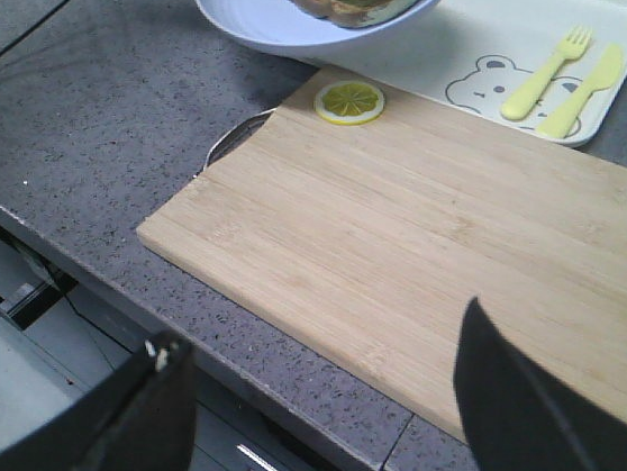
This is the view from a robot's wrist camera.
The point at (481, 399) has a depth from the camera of 0.101 meters.
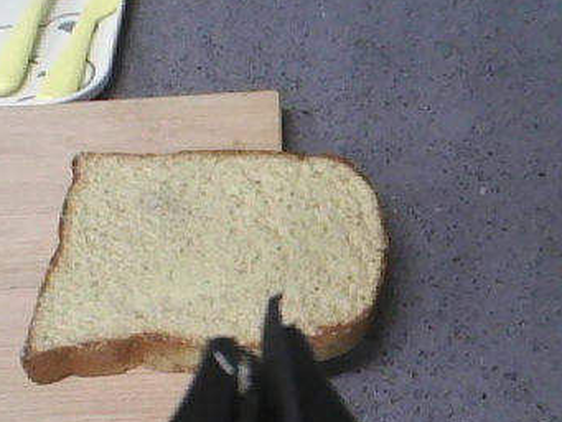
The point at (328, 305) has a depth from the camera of 0.316 meters.
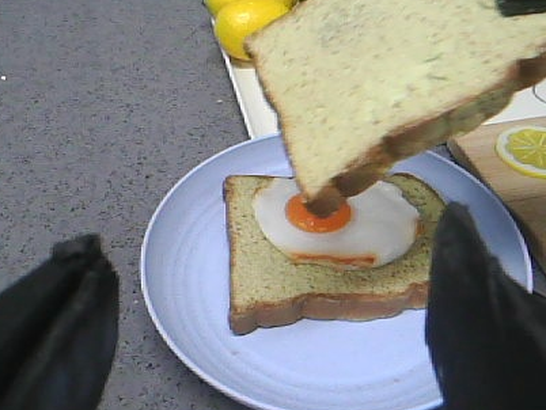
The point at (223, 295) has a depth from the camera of 0.399 meters.
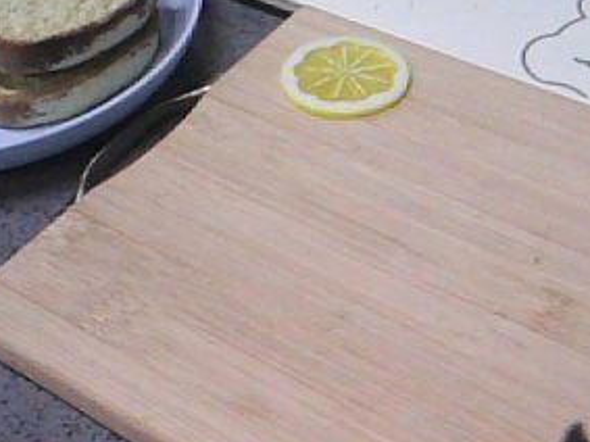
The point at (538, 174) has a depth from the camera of 0.425 meters.
